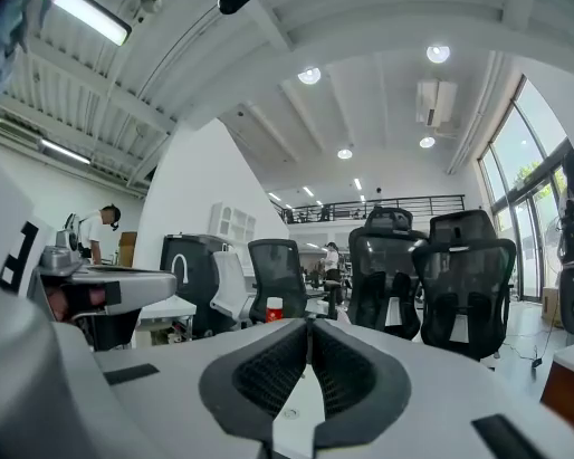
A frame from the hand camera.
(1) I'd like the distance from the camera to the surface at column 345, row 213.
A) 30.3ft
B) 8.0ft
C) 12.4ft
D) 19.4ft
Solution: D
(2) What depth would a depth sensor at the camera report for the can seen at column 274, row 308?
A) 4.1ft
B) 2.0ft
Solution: B
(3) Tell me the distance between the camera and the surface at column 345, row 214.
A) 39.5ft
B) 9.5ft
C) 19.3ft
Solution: C
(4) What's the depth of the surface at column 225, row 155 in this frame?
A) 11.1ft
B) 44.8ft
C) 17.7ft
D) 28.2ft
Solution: A
